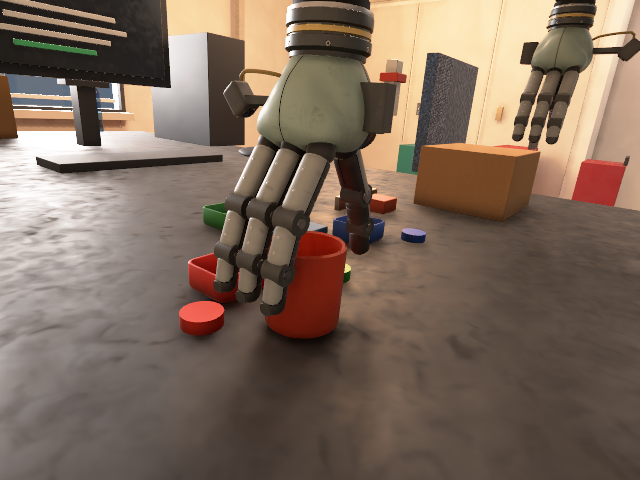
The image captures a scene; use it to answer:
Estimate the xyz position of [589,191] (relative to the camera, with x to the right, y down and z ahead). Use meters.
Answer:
(1.651, -0.297, 2.404)

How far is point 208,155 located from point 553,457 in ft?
3.772

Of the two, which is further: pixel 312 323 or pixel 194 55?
pixel 194 55

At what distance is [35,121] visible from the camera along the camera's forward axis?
256.1 cm

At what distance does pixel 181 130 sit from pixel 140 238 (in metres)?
1.366

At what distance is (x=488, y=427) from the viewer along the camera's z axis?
239mm

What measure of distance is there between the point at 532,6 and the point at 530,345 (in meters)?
3.241

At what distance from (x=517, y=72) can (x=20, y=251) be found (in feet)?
10.727

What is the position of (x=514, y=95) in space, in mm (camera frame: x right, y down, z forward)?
(1451, -1078, 2928)

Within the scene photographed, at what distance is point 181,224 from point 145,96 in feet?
9.710

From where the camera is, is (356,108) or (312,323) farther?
(312,323)

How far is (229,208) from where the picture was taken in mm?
273

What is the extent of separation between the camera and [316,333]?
314mm

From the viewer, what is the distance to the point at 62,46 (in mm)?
1251

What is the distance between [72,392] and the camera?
24.5 cm

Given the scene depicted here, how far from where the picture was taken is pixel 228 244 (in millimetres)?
271

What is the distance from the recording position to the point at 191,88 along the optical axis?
163.5 cm

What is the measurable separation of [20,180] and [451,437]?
931 millimetres

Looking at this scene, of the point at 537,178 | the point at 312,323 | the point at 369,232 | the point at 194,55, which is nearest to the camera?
the point at 312,323

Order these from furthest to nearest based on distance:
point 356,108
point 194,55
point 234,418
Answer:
point 194,55, point 356,108, point 234,418

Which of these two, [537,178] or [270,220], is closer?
[270,220]

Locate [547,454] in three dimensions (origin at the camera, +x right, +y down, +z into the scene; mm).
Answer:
(129, 121, 222)

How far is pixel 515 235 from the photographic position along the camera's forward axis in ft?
2.120
